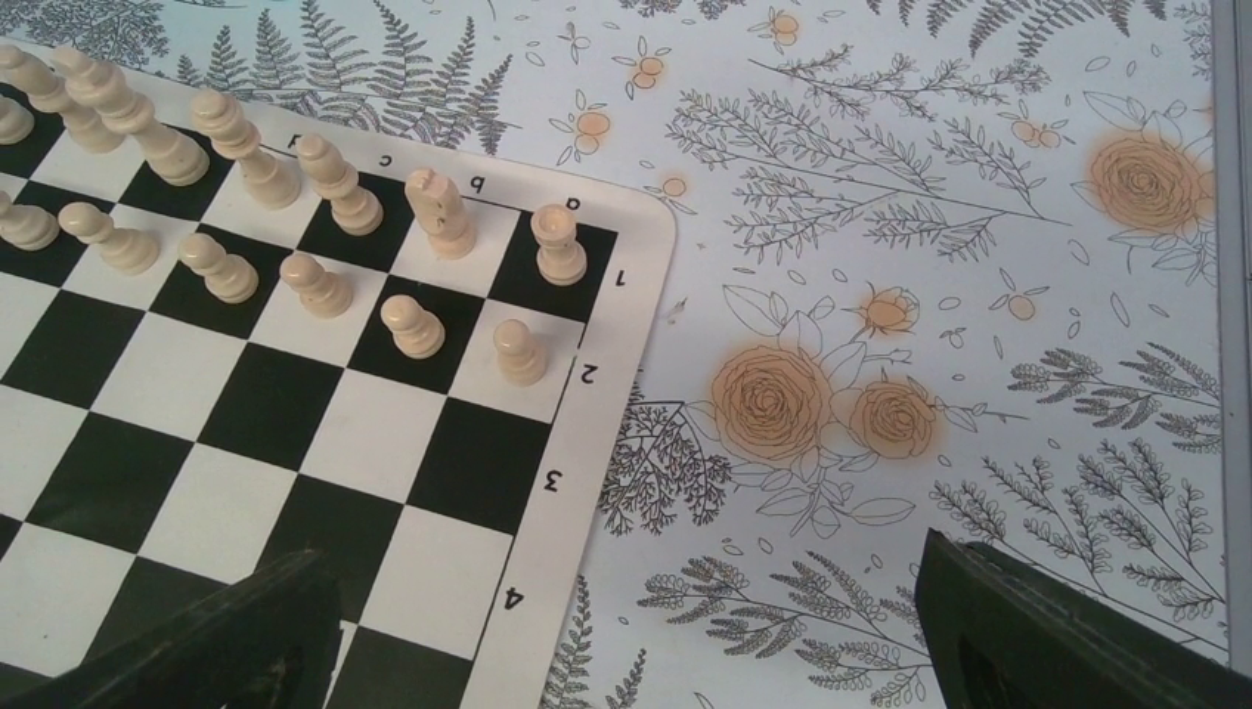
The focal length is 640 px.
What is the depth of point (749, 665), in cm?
18.5
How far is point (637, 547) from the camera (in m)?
0.196
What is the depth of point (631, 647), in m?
0.187
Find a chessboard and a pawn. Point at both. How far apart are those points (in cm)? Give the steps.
Chessboard: at (232, 435), depth ~ 20.7 cm
Pawn: at (324, 288), depth ~ 20.9 cm
Difference in the image plane ~ 5.6 cm
Depth difference = 20.9 - 20.7 = 0.2 cm
Total distance = sqrt(difference in the image plane**2 + depth difference**2) = sqrt(5.6**2 + 0.2**2) = 5.6 cm
